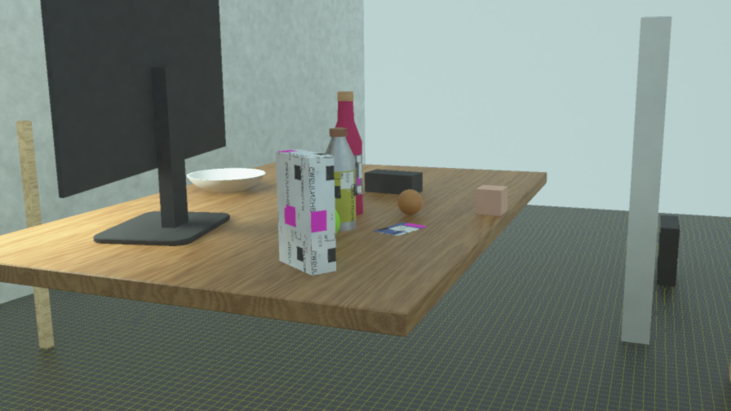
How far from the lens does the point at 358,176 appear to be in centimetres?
135.3

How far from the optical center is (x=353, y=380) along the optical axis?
2.615m

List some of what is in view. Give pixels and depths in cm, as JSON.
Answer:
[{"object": "bowl", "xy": [226, 183], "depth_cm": 157.4}, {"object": "box", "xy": [306, 210], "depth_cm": 97.3}, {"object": "block", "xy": [491, 200], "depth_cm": 134.7}]

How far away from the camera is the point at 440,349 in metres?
2.887

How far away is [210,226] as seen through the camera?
4.090 ft

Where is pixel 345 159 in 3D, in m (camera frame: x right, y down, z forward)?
(-0.034, -0.078, 1.220)

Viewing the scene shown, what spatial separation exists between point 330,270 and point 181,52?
554mm

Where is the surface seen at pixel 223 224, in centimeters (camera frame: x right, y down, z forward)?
(-25.6, 3.5, 130.2)

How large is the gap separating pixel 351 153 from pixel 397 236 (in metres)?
0.165

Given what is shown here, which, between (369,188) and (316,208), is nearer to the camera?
(316,208)

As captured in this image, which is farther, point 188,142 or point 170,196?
point 188,142

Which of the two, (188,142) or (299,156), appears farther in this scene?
(188,142)

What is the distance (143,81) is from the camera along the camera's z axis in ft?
3.816

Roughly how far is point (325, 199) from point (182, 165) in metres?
0.390

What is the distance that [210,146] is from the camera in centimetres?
144.5

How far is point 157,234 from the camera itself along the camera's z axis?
118.9 centimetres

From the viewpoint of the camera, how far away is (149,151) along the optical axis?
3.907ft

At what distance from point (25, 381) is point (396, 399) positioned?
1.359 m
